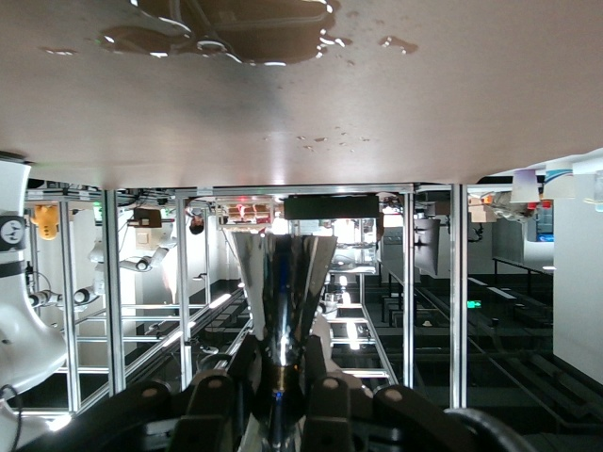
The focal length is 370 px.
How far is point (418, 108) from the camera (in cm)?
35.4
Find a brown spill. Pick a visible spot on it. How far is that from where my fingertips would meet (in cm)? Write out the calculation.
Where the fingertips would meet: at (281, 368), depth ≈ 16.4 cm
Brown spill: at (258, 32), depth ≈ 20.0 cm
Forward = object depth - fingertip depth = 20.0 - 16.4 = 3.6 cm
Right of the fingertips ≈ -1.5 cm
Down from the fingertips ≈ -17.1 cm
Total distance = sqrt(forward^2 + right^2 + down^2) = sqrt(3.6^2 + (-1.5)^2 + (-17.1)^2) = 17.5 cm
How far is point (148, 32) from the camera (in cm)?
19.6
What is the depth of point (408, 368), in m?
1.80
